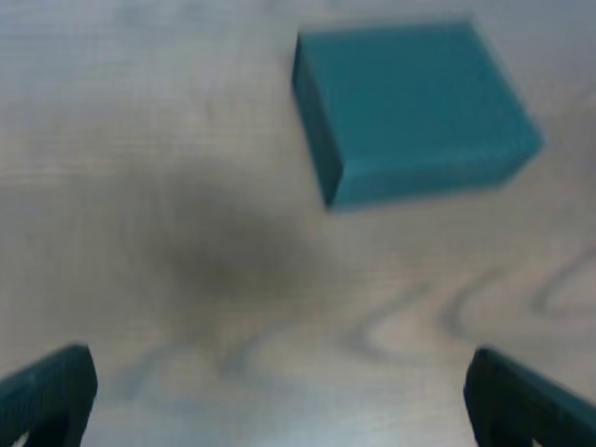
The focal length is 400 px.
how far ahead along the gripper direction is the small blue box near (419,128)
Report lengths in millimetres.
305
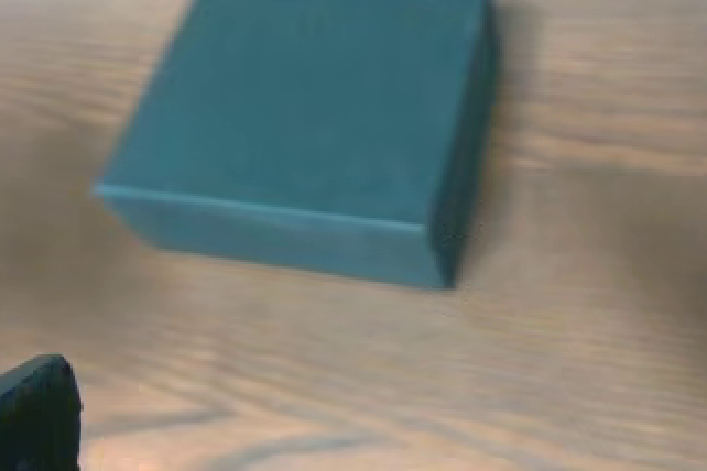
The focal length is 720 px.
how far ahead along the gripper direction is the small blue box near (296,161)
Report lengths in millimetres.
279
